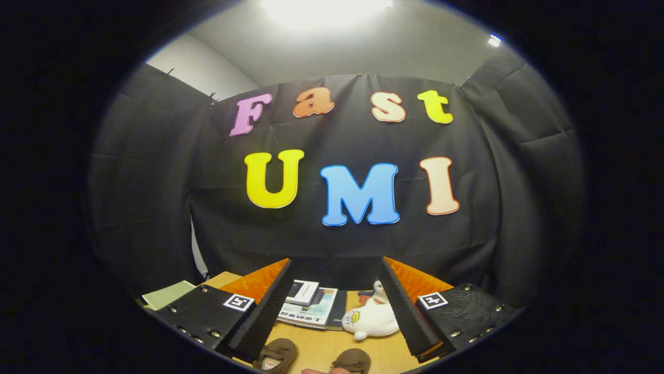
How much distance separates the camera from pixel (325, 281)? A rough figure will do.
703 mm
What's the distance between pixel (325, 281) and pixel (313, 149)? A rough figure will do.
735 mm
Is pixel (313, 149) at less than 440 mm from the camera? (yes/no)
no
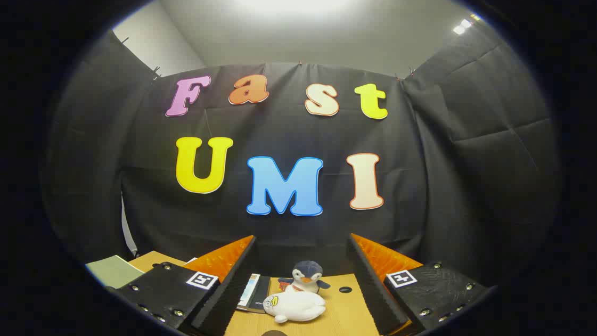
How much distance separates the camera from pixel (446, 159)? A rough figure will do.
683 mm
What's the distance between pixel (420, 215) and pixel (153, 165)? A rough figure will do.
1558 mm
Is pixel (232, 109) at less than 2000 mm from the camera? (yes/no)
yes
